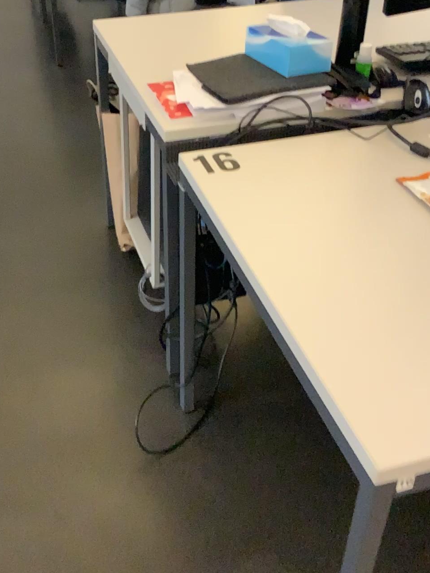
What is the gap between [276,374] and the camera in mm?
1966

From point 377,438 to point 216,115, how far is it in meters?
0.87

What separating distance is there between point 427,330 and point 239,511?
79 cm

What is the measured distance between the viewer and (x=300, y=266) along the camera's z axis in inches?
44.8

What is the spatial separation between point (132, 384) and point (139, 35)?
98 centimetres

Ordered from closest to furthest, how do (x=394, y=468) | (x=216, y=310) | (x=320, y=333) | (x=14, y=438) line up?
(x=394, y=468)
(x=320, y=333)
(x=14, y=438)
(x=216, y=310)

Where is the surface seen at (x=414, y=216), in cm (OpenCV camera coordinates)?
(35, -12, 127)

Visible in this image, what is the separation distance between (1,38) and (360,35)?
2.96 meters

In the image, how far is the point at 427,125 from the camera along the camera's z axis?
61.6 inches

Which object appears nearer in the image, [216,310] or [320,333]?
[320,333]

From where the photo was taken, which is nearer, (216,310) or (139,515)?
(139,515)

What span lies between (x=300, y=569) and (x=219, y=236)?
30.1 inches

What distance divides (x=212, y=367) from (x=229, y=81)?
778 millimetres

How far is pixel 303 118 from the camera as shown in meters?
1.56

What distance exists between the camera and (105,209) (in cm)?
260

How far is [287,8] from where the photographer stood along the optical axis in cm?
212

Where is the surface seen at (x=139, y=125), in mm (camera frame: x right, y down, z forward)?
(-179, -380, 1671)

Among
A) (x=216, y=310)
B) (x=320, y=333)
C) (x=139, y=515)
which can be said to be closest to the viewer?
(x=320, y=333)

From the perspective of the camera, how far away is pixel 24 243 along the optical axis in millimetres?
2443

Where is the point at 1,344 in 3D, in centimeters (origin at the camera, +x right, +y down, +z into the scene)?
(-61, 16, 205)

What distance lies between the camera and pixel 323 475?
5.74ft

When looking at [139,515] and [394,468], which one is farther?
[139,515]

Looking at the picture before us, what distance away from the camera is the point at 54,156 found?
2941mm
